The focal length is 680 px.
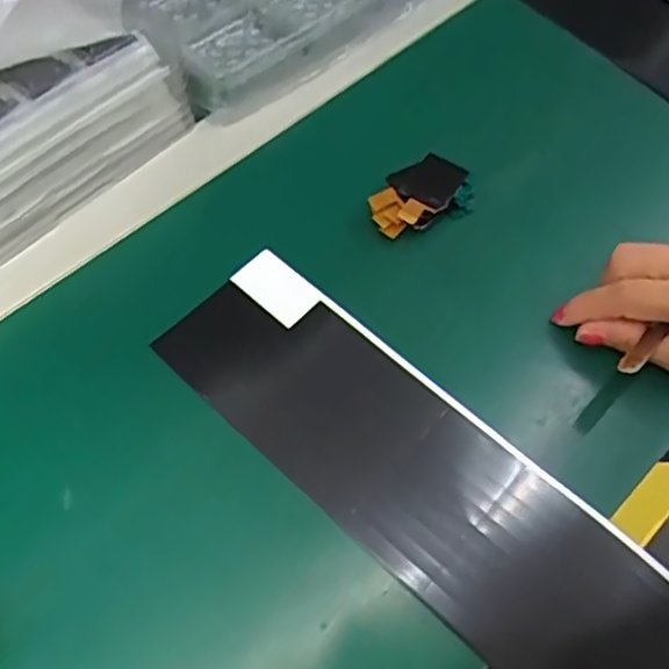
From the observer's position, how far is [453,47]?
567 millimetres

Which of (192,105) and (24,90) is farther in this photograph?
(192,105)

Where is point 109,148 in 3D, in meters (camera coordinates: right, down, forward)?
(-0.130, -0.107, 0.392)

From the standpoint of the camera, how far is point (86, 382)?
348 mm

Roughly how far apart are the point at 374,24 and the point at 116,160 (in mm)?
213

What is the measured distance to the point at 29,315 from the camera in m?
0.358

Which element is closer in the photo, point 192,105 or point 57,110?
point 57,110

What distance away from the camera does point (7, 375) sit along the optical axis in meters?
0.349

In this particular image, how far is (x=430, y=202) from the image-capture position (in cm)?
38.3

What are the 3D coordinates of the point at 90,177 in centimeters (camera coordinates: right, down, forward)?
(-14.1, -9.1, 39.3)

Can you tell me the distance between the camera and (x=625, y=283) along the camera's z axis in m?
0.333

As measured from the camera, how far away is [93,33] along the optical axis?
1.192 ft

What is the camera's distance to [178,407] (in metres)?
0.334

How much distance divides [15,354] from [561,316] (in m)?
0.286

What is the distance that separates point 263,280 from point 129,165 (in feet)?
0.383

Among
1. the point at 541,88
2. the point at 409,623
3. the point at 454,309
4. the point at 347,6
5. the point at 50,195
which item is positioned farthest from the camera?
the point at 454,309

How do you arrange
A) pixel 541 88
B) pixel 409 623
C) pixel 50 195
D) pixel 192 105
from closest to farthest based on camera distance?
1. pixel 409 623
2. pixel 50 195
3. pixel 192 105
4. pixel 541 88

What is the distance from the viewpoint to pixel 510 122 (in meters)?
0.597

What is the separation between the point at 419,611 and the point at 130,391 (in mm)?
174

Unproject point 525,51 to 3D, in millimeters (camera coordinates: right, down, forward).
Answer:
(149, -220, 530)

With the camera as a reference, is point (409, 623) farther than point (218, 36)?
No

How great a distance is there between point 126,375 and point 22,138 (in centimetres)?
13.2

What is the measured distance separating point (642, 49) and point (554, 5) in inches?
3.87
